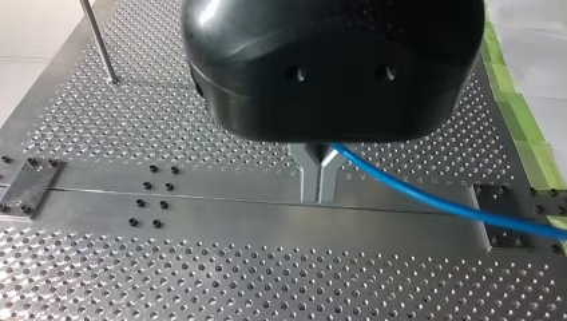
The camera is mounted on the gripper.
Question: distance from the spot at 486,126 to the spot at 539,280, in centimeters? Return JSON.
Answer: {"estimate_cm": 26.3}

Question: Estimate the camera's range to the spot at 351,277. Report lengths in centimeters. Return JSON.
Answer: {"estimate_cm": 48.0}

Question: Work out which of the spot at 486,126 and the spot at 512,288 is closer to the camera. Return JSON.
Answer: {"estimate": "spot at 512,288"}

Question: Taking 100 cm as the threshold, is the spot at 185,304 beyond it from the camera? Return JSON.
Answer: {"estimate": false}

